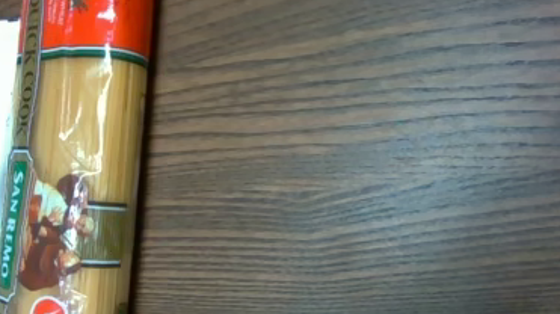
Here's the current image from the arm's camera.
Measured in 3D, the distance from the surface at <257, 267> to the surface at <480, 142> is 0.116 m.
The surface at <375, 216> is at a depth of 0.222 m.
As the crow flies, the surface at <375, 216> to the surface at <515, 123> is 0.070 m.
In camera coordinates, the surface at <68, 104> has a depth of 0.243 m.
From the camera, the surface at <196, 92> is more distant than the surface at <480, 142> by 0.047 m.
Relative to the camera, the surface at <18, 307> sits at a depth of 0.236 m.
